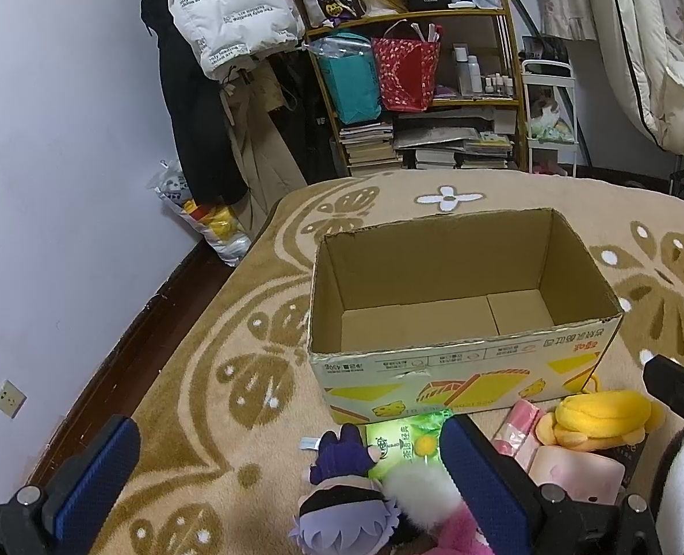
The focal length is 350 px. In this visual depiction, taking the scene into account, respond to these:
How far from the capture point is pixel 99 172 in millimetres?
934

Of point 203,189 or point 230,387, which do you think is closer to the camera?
point 230,387

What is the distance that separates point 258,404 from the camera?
1.143 ft

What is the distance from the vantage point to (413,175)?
2.204 ft

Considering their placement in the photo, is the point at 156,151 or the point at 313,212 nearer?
the point at 313,212

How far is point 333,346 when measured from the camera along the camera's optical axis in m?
0.327

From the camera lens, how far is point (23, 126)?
0.654 metres

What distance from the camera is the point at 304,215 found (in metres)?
0.657

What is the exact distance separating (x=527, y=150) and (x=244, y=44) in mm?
977

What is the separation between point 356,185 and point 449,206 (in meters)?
0.222

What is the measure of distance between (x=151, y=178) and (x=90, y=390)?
2.590 ft

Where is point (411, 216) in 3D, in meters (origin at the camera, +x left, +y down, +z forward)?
(-0.110, -0.097, 0.550)

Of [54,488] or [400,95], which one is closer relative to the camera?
[54,488]

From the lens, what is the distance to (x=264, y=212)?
1.320 m

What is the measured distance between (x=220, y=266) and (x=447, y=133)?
3.492 feet

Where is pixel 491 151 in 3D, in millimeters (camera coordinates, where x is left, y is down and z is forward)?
(-565, -472, 1183)

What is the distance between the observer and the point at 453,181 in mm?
622

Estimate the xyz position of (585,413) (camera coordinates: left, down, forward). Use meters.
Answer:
(-0.189, 0.093, 0.206)

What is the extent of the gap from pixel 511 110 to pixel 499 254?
1.038 m

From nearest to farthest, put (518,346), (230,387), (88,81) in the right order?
1. (518,346)
2. (230,387)
3. (88,81)

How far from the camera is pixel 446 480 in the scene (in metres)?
0.204

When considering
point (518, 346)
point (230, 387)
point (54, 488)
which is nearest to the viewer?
point (54, 488)

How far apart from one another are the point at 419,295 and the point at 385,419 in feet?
0.493
